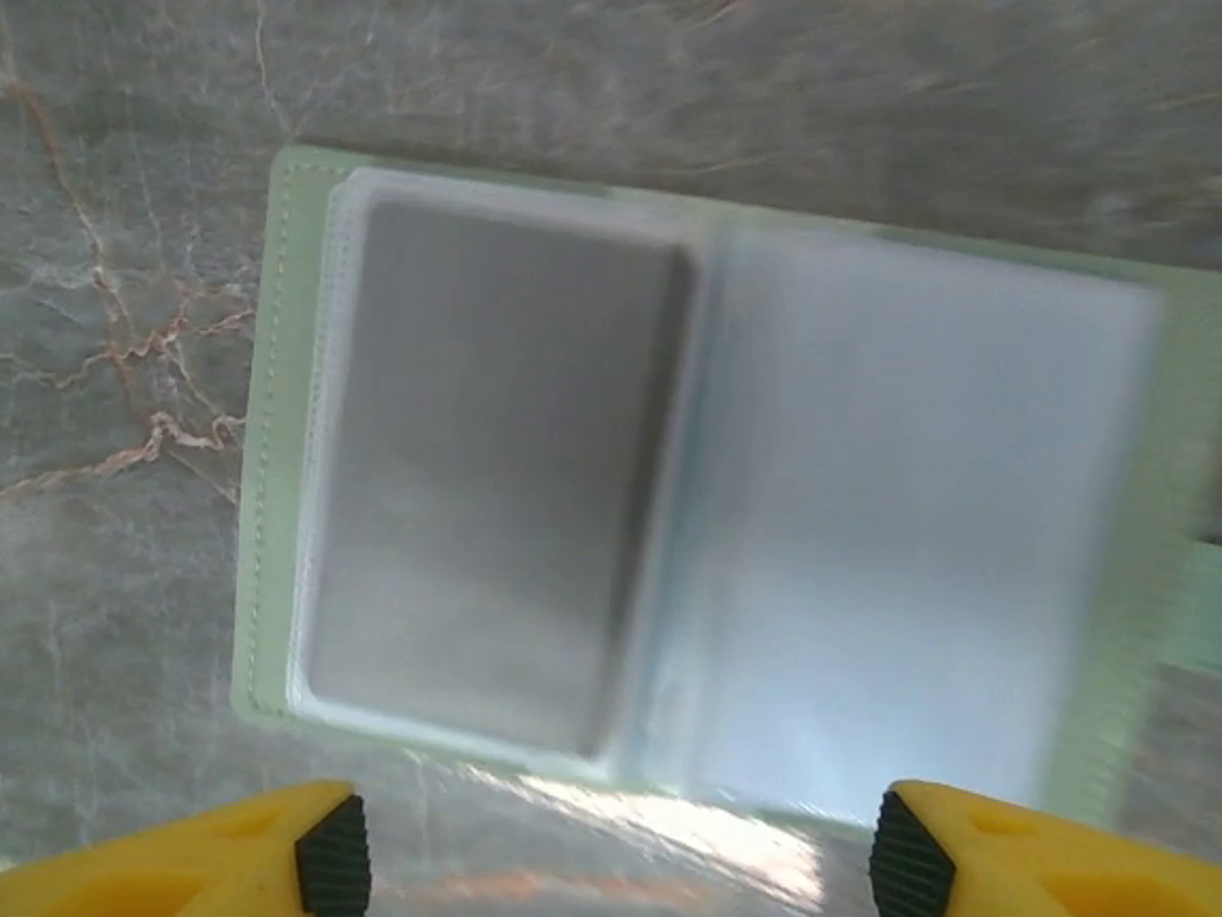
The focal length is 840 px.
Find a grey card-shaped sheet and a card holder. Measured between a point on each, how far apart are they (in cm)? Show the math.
Grey card-shaped sheet: at (487, 459), depth: about 14.8 cm
Card holder: at (728, 491), depth: about 14.5 cm
Difference across the image: about 4.3 cm
Depth difference = 14.8 - 14.5 = 0.3 cm
Distance = sqrt(difference across the image^2 + depth difference^2) = sqrt(4.3^2 + 0.3^2) = 4.3 cm
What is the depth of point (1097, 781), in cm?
14.7
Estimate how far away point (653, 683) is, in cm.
15.1
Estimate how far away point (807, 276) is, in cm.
13.8
